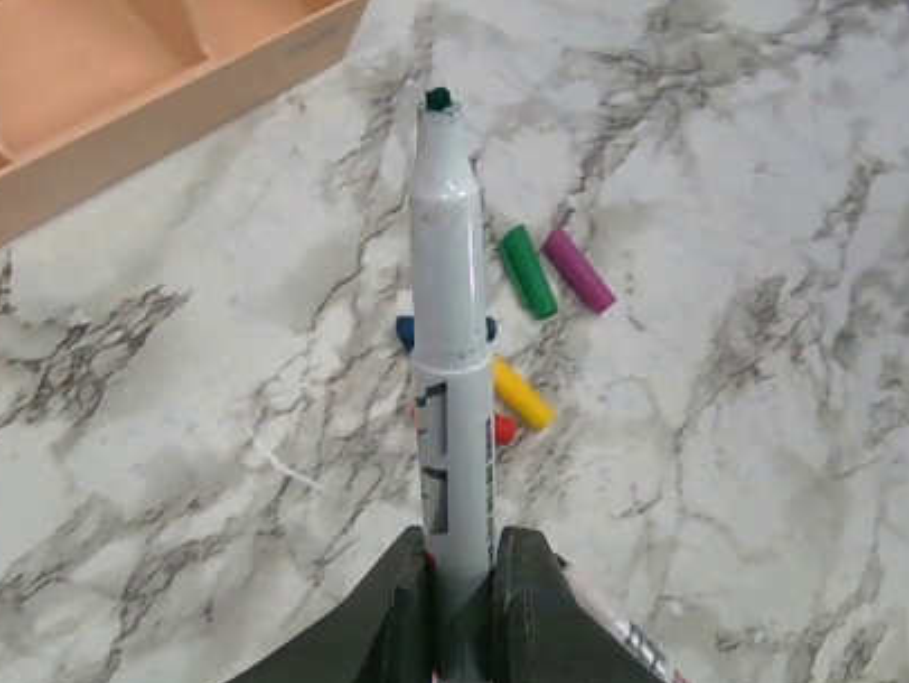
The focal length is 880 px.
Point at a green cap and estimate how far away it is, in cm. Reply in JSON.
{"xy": [516, 249], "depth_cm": 38.1}
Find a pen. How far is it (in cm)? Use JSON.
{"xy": [451, 359], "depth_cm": 10.5}
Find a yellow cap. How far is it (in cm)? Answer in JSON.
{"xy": [511, 388], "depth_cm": 35.8}
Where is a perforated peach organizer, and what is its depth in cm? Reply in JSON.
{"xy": [3, 48], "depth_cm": 28.6}
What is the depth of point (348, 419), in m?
0.332
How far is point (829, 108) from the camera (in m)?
0.537
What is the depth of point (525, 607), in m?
0.105
